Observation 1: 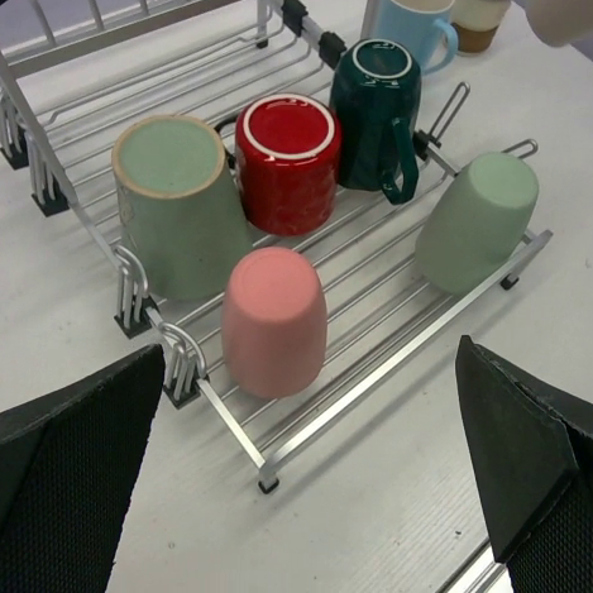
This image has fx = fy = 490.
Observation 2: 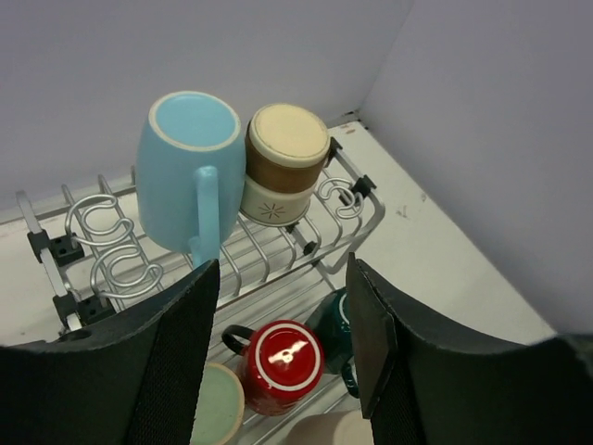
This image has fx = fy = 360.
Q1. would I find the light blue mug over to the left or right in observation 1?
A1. Right

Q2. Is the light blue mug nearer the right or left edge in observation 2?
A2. Left

